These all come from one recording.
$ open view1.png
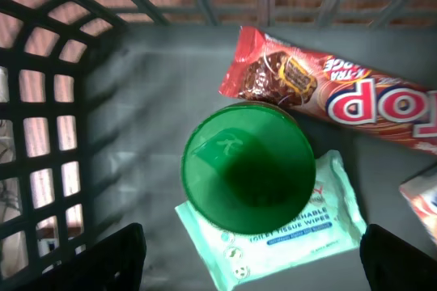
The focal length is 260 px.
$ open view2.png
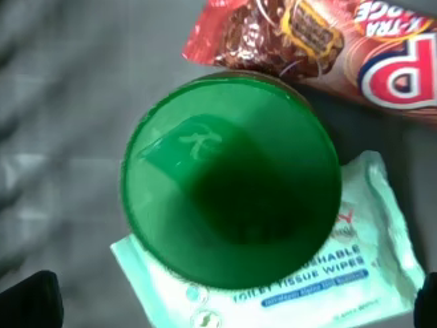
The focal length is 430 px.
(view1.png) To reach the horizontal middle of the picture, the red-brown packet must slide left.
